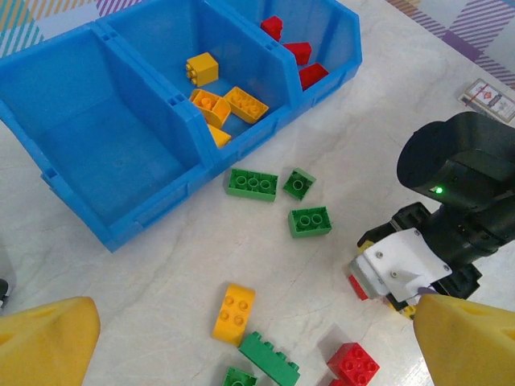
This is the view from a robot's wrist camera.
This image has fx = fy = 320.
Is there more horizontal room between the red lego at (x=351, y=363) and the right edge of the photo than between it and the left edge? No.
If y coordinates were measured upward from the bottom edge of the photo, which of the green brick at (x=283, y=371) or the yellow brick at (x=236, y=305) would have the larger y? The yellow brick.
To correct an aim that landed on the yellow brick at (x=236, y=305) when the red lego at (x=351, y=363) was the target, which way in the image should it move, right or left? Right.
